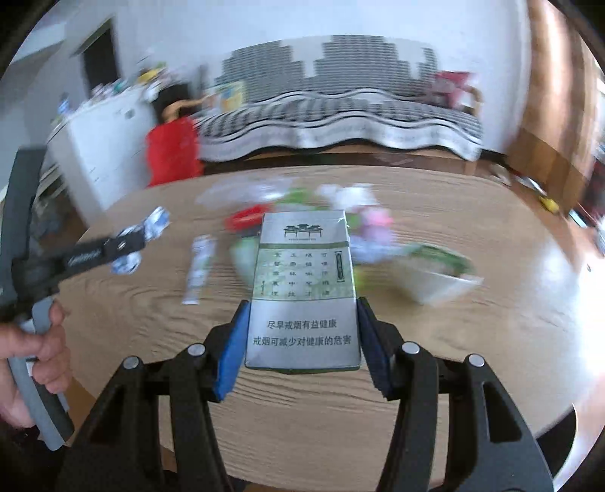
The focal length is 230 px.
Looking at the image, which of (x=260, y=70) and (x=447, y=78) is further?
(x=260, y=70)

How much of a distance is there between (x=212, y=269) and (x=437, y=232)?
34.0cm

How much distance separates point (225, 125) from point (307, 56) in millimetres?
749

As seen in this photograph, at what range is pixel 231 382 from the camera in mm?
74

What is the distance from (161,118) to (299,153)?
124.0 centimetres

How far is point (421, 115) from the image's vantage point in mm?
817

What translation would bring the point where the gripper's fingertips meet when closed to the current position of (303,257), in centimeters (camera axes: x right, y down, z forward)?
(-0.1, -3.1, 0.3)

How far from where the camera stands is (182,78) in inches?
50.87

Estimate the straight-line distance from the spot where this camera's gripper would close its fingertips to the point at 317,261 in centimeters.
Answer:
3.0

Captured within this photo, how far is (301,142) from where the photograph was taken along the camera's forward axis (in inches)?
37.47

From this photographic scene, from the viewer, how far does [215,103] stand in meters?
1.256

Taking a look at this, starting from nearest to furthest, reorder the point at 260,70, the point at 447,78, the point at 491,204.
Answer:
the point at 491,204 → the point at 447,78 → the point at 260,70

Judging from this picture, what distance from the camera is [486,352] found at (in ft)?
0.574

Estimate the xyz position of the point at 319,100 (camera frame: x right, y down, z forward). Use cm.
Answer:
(8.0, -75.3, 101.0)

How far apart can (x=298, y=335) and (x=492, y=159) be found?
2.359 meters

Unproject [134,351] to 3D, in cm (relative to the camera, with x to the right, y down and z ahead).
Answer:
(-21.9, 13.4, 21.9)

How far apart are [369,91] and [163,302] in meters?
1.484

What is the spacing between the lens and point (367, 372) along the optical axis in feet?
0.631

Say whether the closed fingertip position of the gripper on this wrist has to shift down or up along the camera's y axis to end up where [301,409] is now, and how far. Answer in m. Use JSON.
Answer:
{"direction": "down", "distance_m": 0.110}

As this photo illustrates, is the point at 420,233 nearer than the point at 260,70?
Yes

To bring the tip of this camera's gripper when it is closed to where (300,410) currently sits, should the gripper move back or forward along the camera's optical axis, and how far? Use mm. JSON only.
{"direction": "forward", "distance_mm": 44}

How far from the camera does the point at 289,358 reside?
9.9cm

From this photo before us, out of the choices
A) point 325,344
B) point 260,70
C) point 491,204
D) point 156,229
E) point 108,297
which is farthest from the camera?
point 260,70

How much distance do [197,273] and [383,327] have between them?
286 millimetres

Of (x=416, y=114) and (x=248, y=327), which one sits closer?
(x=248, y=327)

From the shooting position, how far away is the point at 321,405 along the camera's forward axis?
175mm

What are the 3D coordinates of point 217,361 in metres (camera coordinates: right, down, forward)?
(-0.030, 0.040, 0.070)
